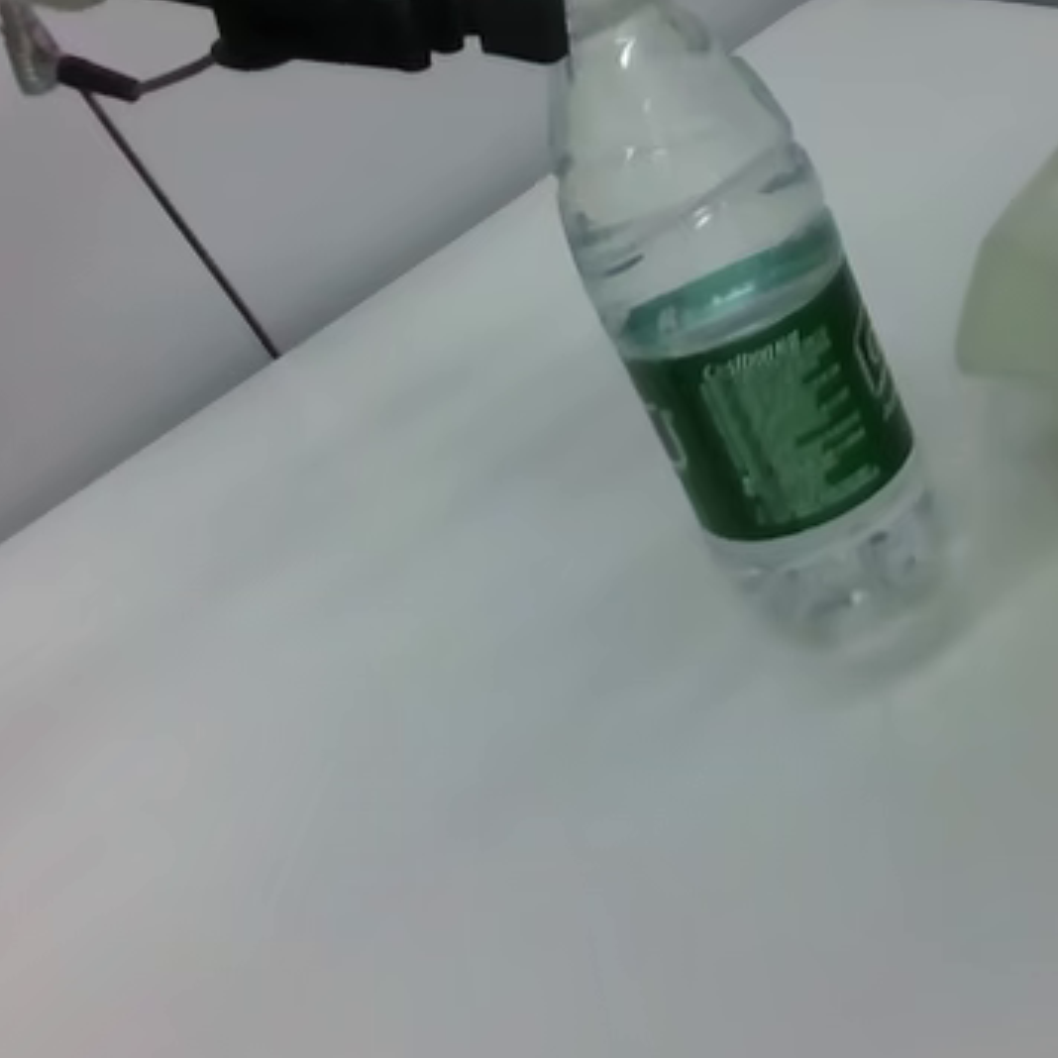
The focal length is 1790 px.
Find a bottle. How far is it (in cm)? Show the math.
Location: (702, 233)
Edges: (599, 312), (831, 220)
Apparent size = sqrt((831 - 599)^2 + (312 - 220)^2) = 250 px
True size ≈ 5.9 cm
Depth = focal length * true size / apparent size = 1790 * 5.9 / 250 = 42.2 cm
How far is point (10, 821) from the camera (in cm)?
61.2
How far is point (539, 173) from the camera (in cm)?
90.0
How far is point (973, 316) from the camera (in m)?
0.48
